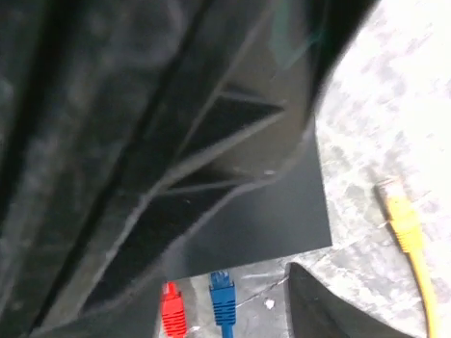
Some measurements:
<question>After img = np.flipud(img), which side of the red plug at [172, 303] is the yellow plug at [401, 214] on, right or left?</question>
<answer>Right.</answer>
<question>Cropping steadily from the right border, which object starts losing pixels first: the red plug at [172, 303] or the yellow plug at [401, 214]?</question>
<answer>The yellow plug.</answer>
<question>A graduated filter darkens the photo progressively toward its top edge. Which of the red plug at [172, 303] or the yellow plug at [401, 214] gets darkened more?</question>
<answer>The yellow plug.</answer>
